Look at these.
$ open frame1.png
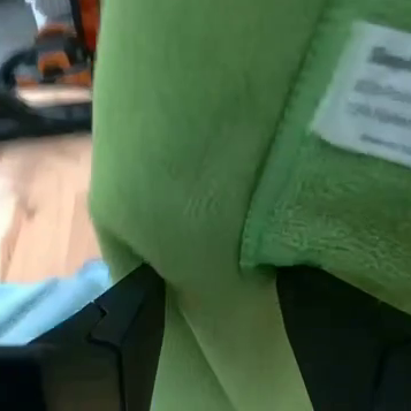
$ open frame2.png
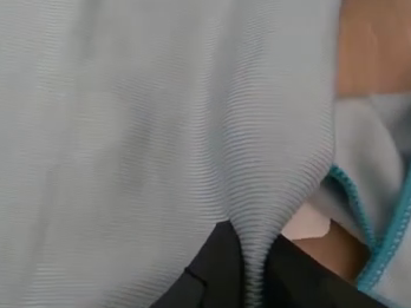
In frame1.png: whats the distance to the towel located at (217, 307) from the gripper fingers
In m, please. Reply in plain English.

About 0.015 metres straight-line.

